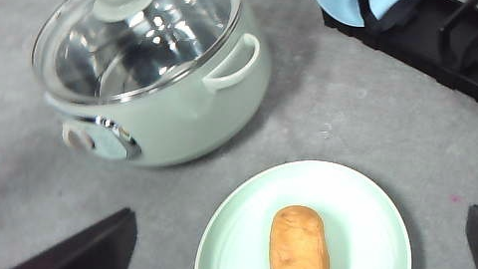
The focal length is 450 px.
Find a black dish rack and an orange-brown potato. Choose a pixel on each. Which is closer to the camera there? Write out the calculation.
Black dish rack: at (419, 22), depth ≈ 59.3 cm
Orange-brown potato: at (298, 253), depth ≈ 38.4 cm
Comparison: 38.4 < 59.3
Closer: orange-brown potato
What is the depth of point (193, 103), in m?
0.450
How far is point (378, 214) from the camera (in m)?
0.437
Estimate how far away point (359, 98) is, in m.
0.544
